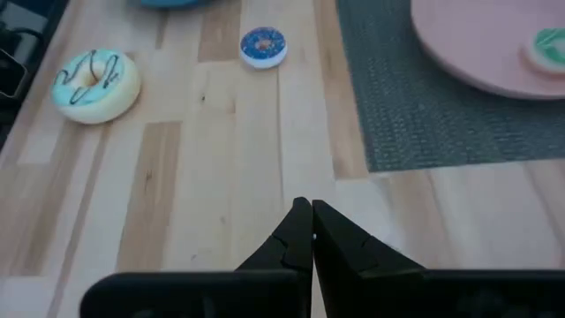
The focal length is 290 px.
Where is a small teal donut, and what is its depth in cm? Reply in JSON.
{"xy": [99, 64], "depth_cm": 28.4}
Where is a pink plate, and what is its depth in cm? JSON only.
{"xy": [473, 32], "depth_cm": 29.3}
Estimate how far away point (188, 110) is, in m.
0.284
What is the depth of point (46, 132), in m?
0.285
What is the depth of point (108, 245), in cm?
23.0
